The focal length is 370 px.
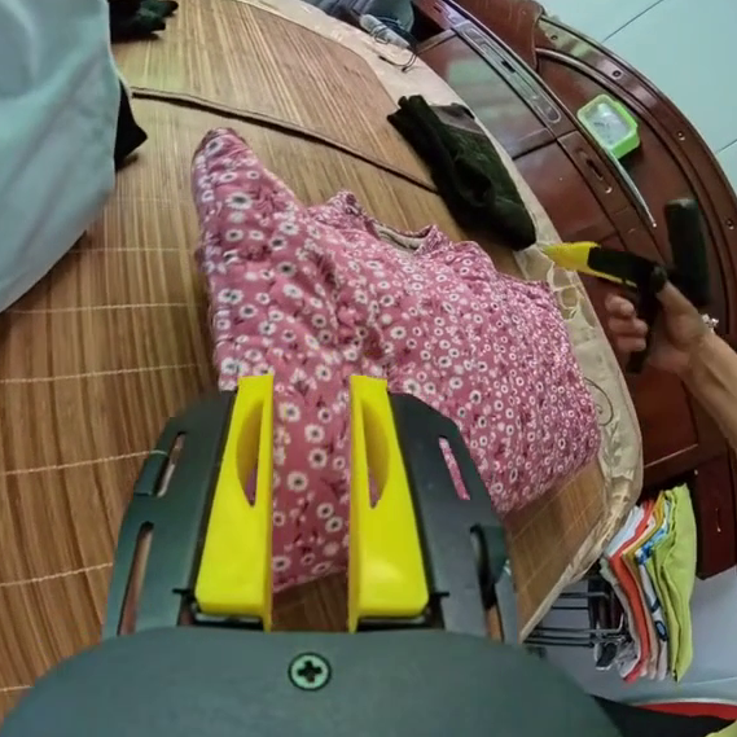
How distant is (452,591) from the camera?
0.210 feet

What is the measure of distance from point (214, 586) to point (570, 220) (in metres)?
1.119

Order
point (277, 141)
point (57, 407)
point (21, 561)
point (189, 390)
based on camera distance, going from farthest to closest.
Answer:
point (277, 141), point (189, 390), point (57, 407), point (21, 561)

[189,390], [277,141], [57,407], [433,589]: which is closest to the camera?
[433,589]

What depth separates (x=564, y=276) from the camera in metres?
0.856

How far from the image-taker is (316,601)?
0.789ft

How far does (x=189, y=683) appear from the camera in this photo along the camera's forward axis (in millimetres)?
37

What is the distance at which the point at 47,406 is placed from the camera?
0.172 metres

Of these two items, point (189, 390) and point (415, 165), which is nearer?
point (189, 390)

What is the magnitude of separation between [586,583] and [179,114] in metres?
1.183

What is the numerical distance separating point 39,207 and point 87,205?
1.76 inches

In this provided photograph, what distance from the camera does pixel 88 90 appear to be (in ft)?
0.581

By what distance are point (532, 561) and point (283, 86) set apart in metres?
0.807

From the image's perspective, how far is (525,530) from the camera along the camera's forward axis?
1.464 feet

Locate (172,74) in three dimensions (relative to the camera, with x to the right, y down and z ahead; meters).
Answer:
(-0.238, -0.397, 0.346)

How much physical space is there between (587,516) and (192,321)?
2.360 feet

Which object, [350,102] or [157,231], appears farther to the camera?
[350,102]

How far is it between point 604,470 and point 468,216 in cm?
60.7

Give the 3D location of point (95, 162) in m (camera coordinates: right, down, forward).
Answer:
(-0.200, -0.163, 0.202)

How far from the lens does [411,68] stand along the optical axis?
40.45 inches

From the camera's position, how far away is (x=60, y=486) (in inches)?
6.36

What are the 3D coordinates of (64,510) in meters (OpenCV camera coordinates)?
(-0.179, 0.085, 0.158)

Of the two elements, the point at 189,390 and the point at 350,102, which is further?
the point at 350,102
